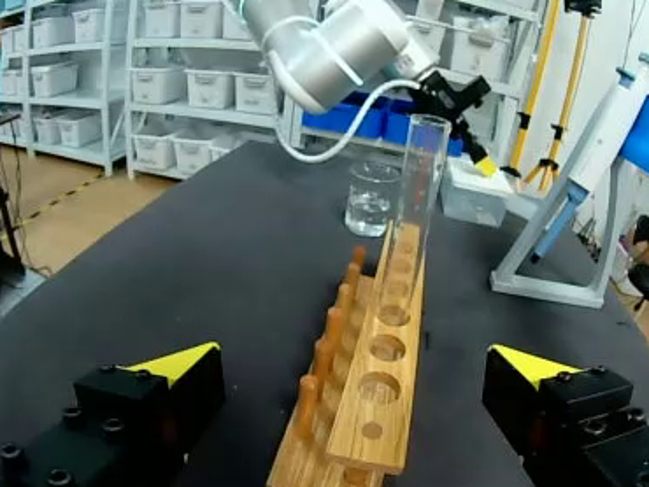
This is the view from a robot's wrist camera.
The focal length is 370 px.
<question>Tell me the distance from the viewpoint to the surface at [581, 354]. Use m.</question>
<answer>~0.310m.</answer>
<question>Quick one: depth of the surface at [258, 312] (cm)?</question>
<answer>~34.2cm.</answer>
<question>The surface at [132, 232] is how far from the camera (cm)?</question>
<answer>~42.9cm.</answer>
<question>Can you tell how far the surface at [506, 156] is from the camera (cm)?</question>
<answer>~185.3cm.</answer>
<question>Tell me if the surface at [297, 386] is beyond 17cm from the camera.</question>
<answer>Yes.</answer>
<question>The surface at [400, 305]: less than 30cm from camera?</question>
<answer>Yes.</answer>
